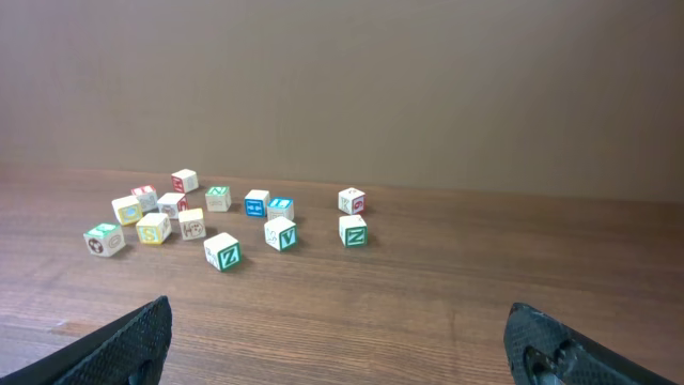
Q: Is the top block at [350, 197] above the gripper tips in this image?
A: Yes.
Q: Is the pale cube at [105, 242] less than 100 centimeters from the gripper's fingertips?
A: Yes.
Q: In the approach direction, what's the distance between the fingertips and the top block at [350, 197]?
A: 40.7 centimeters.
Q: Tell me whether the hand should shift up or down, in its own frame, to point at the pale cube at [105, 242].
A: Down.
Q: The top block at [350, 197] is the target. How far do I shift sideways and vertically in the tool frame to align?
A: Right by 1.5 centimeters and down by 15.6 centimeters.
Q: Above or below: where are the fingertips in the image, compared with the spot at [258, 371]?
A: Above.
